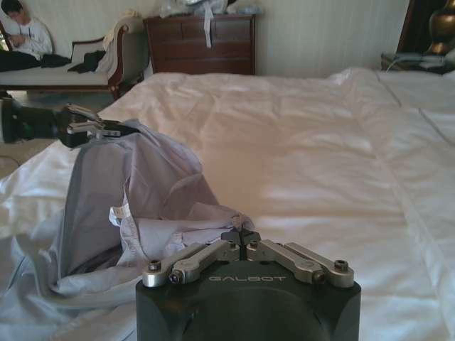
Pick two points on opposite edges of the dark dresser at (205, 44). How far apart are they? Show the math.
Physical size ≈ 115.2 cm
Opposite edges: (148, 44), (254, 44)
Apparent size = 254 - 148 = 106 px
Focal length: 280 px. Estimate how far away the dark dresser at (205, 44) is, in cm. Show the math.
Distance = focal length × physical size / apparent size = 280 × 115.2 / 106 = 304.3 cm
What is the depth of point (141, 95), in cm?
137.4
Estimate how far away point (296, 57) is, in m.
3.33
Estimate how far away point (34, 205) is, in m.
0.65
